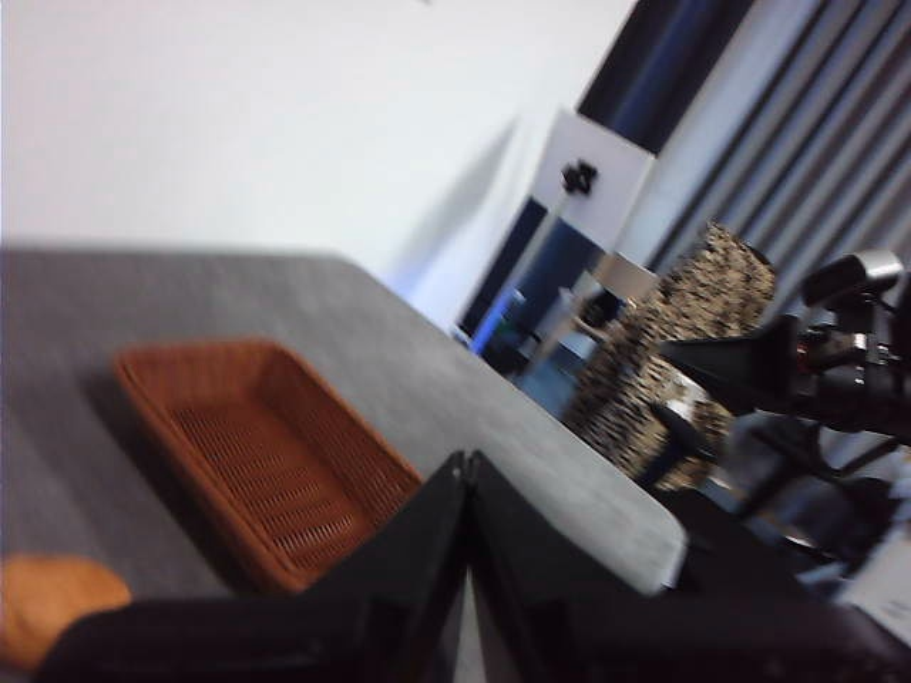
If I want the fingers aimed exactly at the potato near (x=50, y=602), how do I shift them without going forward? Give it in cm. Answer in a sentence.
To center the potato near (x=50, y=602) on the tool axis, the gripper moves 22.6 cm left and 18.5 cm down.
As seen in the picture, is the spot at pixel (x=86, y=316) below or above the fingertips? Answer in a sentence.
The spot at pixel (x=86, y=316) appears above the fingertips in the picture.
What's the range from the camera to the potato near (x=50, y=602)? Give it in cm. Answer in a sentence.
By my estimate, the potato near (x=50, y=602) is 35.2 cm from the camera.
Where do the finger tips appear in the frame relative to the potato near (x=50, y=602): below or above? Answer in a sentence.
The finger tips appear above the potato near (x=50, y=602) in the frame.
